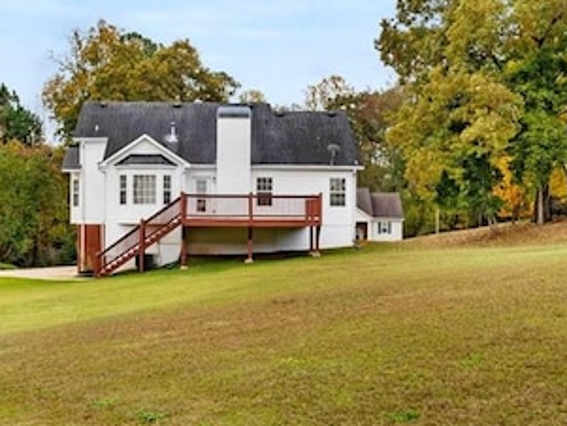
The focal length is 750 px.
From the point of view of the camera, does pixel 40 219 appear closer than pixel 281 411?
No

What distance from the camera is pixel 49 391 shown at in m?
7.76

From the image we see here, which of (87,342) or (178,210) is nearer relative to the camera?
(87,342)

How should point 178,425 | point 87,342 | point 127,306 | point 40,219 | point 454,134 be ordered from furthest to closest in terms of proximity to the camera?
point 40,219
point 454,134
point 127,306
point 87,342
point 178,425

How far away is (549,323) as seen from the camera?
8.91 m

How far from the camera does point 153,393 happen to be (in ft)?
24.3

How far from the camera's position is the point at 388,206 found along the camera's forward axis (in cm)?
5547

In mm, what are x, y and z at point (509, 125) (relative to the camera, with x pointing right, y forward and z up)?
(7628, 26287, 2979)

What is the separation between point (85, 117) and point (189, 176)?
5413 millimetres

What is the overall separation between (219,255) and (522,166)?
11.9m

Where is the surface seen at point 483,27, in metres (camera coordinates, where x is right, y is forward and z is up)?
(7.02, 27.31, 6.58)

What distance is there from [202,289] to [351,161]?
15.0 m

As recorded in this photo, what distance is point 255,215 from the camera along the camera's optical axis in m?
29.0

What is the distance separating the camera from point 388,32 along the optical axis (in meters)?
34.2

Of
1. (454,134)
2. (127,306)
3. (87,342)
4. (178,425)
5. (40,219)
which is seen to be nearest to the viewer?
(178,425)

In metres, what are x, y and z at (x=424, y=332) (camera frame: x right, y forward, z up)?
(1.64, 8.98, -1.40)

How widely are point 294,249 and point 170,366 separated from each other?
22463 millimetres

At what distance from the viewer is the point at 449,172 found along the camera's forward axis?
2711 centimetres

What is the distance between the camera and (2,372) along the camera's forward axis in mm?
8851

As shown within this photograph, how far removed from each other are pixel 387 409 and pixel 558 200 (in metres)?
44.1

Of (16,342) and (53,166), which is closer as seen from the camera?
(16,342)

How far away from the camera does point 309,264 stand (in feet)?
75.7

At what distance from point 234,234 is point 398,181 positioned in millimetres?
31672
